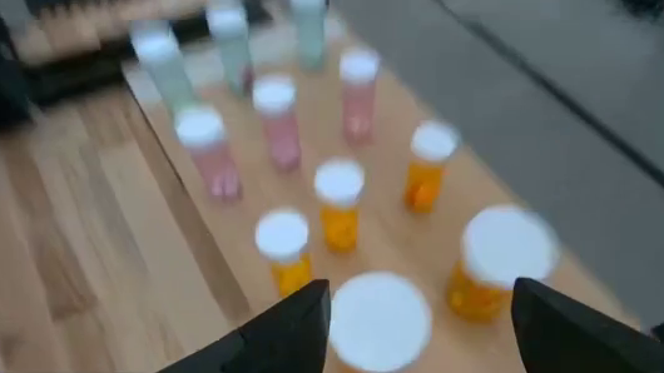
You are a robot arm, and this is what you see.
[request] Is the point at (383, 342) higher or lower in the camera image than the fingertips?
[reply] lower
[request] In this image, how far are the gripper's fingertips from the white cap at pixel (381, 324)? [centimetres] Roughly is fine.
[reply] 8 centimetres
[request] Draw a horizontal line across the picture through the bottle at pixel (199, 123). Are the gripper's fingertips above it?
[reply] no
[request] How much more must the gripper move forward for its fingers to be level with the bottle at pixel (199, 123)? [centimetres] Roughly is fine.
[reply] 14 centimetres
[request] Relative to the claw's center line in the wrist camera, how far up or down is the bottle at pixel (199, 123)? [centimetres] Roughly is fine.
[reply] up: 3 centimetres
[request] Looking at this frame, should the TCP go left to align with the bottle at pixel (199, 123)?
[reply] yes
